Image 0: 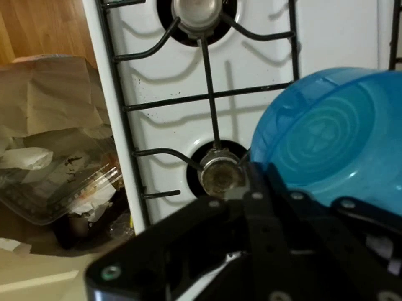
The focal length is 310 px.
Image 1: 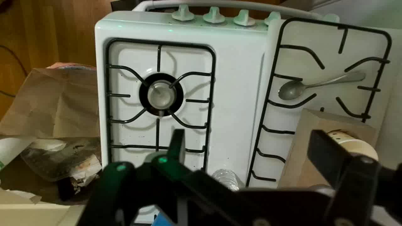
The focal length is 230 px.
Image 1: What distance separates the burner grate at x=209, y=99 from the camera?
around 52.0 cm
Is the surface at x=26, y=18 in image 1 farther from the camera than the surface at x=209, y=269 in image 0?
yes
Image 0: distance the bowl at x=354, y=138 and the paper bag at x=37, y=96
around 51.3 cm
